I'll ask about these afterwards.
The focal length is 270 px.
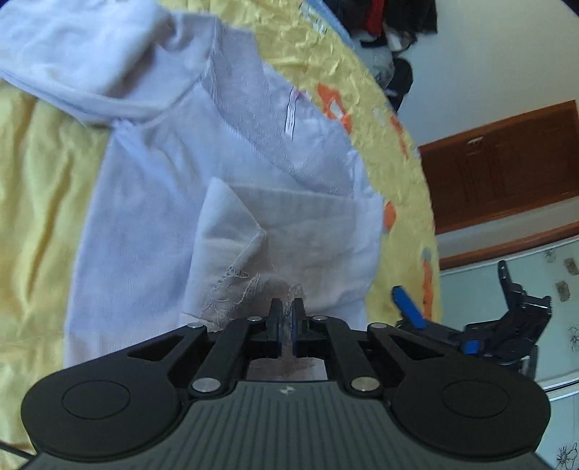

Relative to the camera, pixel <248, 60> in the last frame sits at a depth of 233 mm.
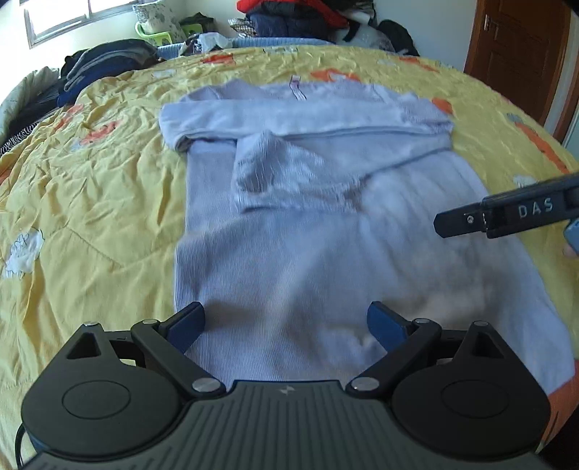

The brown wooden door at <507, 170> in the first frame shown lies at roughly 1713 mm from the camera.
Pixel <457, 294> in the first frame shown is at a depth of 1264 mm.
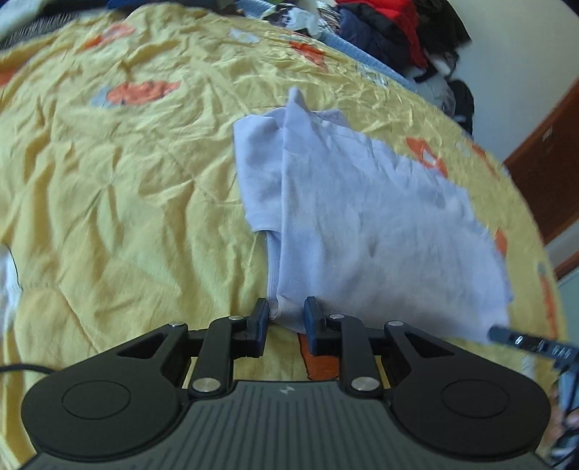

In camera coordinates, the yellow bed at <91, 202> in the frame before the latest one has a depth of 213 mm.
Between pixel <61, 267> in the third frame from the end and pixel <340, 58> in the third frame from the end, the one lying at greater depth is pixel <340, 58> in the third frame from the end.
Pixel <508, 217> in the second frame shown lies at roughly 119 mm from the camera.
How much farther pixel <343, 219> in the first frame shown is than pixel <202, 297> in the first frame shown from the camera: 163 mm.
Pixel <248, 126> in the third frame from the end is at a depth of 217 mm.
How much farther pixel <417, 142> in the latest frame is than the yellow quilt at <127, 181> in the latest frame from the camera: 239 mm.
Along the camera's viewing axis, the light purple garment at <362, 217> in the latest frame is 231 mm out.
